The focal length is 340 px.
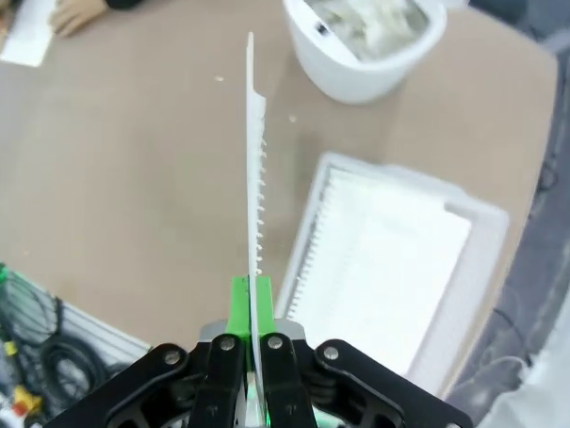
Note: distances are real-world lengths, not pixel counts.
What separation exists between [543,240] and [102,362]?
5.347 ft

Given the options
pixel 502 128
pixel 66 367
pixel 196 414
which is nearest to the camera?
pixel 196 414

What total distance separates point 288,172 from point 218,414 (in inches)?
13.53

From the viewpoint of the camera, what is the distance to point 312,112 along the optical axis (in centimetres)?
39.3

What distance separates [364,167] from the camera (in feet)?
1.063

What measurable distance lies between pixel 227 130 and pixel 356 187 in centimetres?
16.8

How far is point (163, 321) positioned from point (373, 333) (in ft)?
0.926

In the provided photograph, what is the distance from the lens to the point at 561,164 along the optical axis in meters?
1.142

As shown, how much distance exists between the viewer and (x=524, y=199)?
374 millimetres

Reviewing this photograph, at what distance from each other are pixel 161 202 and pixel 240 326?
34.1 cm

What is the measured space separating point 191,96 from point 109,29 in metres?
0.186

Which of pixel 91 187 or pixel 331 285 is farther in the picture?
pixel 91 187

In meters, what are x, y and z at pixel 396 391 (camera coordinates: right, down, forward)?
(0.030, 0.048, 0.081)

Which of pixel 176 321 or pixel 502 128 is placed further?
pixel 176 321

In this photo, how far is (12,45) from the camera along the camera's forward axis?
0.423 m

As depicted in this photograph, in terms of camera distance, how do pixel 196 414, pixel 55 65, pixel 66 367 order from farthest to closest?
1. pixel 66 367
2. pixel 55 65
3. pixel 196 414

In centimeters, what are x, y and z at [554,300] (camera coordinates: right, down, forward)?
(124.3, 38.8, 119.2)

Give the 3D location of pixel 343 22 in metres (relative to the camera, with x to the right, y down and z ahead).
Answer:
(0.059, -0.192, 0.303)

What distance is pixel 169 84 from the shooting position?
406 millimetres

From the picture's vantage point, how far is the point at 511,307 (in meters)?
1.224

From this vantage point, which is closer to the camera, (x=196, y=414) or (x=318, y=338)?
(x=196, y=414)

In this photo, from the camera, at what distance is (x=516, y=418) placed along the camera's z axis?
1.048 m

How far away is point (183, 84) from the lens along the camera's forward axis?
404 millimetres
